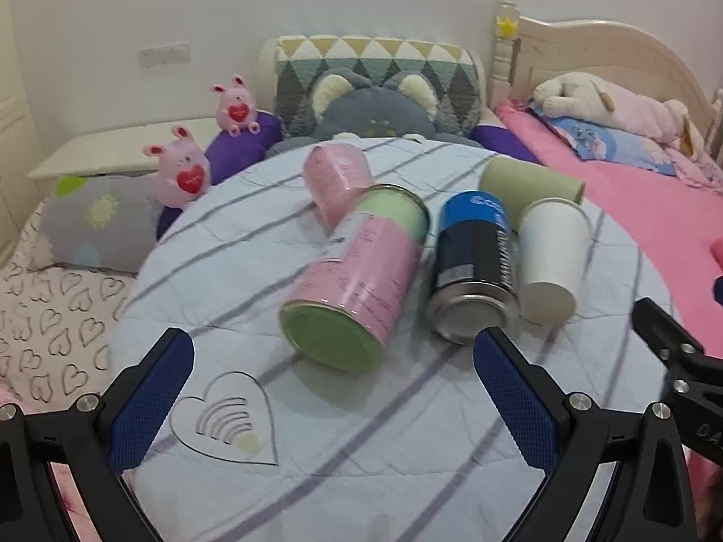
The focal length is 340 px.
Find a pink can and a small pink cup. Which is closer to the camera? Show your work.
Pink can: pixel (357, 274), depth ≈ 18.5 cm
Small pink cup: pixel (336, 178), depth ≈ 29.2 cm
Comparison: 18.5 < 29.2
Closer: pink can
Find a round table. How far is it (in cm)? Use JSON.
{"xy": [394, 475], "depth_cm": 14.6}
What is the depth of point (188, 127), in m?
1.205
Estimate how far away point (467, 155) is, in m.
0.449
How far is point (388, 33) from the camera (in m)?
1.035
